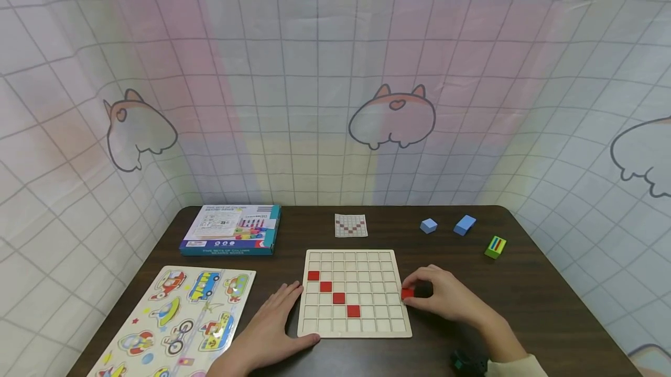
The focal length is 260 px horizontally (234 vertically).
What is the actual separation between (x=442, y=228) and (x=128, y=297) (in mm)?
788

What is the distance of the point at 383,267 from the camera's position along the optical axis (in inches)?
24.86

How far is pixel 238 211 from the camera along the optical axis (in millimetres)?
748

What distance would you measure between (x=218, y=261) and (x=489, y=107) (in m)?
0.759

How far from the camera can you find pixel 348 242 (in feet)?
2.325

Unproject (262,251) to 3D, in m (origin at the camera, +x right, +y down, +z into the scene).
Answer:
(-0.186, 0.173, 0.654)

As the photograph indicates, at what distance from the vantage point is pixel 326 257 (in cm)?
65.7

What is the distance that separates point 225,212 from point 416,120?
0.583 metres

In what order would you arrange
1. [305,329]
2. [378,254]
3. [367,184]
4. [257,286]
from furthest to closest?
[367,184]
[378,254]
[257,286]
[305,329]

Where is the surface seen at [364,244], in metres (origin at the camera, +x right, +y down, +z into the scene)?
(0.076, 0.167, 0.709)

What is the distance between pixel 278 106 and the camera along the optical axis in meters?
0.600

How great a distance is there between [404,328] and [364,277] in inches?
5.47

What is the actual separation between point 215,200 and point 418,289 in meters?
0.639

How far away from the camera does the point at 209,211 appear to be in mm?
745

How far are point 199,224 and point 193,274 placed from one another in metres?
0.155

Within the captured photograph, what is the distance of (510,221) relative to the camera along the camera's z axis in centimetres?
79.2

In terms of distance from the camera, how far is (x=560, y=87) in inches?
22.25

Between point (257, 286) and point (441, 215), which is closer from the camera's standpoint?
point (257, 286)

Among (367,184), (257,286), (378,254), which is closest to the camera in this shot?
(257,286)

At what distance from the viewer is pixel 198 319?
53.0 centimetres

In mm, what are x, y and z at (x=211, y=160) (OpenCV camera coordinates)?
(-336, -86, 700)

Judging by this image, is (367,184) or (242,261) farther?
(367,184)

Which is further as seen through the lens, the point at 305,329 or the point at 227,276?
the point at 227,276
